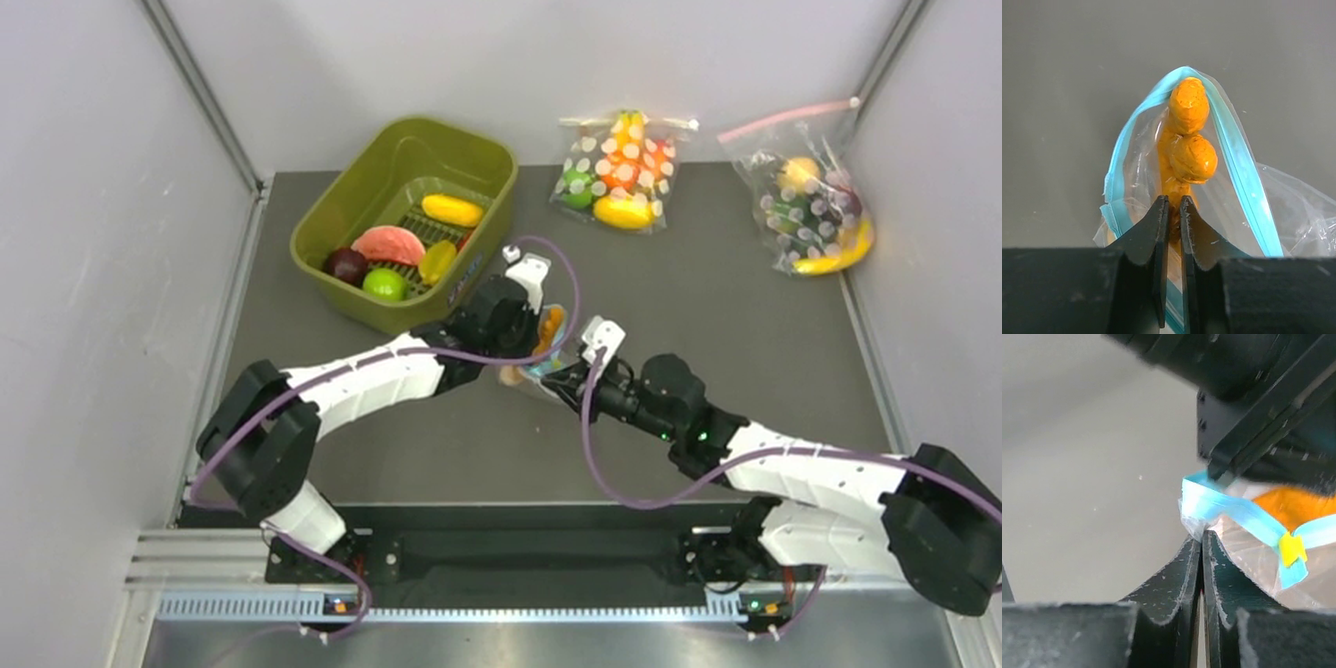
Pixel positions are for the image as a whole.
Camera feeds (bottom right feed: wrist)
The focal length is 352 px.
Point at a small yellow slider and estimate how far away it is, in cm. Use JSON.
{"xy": [1292, 551], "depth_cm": 17.5}
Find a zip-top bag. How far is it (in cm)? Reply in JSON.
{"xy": [1331, 573], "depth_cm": 28.3}
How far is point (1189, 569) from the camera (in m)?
0.103
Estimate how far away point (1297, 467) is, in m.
0.187
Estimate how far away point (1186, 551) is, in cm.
12.1
